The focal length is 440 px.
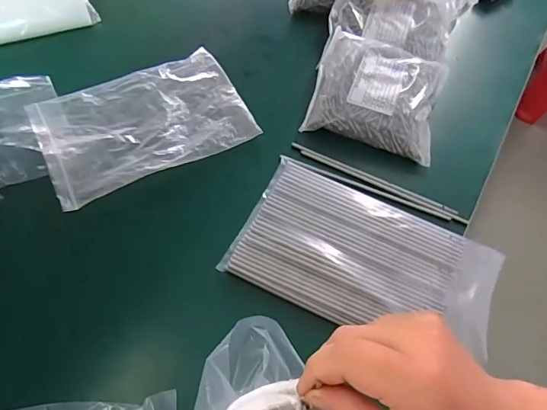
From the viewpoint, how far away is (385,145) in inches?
24.94

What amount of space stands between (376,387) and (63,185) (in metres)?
0.51

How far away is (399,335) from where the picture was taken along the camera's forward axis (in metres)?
0.22

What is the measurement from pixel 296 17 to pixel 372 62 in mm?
184

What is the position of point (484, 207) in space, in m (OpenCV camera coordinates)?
(0.908, 0.011, 1.887)

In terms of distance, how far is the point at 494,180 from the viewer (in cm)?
183.4

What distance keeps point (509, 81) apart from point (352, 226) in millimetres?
406

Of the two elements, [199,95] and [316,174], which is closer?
[316,174]

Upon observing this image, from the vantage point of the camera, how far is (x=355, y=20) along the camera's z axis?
700 mm

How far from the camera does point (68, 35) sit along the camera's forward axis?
72.0cm

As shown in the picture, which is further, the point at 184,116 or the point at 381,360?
the point at 184,116

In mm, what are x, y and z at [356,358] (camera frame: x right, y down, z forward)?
(40, 73, 210)

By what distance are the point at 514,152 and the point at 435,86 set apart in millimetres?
1282

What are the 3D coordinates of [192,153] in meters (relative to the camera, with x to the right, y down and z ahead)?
(-0.115, -0.073, 0.623)

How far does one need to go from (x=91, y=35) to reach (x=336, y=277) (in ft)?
1.84

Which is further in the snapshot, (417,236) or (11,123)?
(11,123)

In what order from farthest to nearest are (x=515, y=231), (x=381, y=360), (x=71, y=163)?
(x=515, y=231) → (x=71, y=163) → (x=381, y=360)

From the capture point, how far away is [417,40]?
2.270 feet

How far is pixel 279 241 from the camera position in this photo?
0.56 meters

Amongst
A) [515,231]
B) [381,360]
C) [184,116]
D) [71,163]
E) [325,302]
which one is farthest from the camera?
[515,231]

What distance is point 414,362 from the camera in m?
0.20

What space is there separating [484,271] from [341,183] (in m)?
0.21

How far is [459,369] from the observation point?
0.678 ft
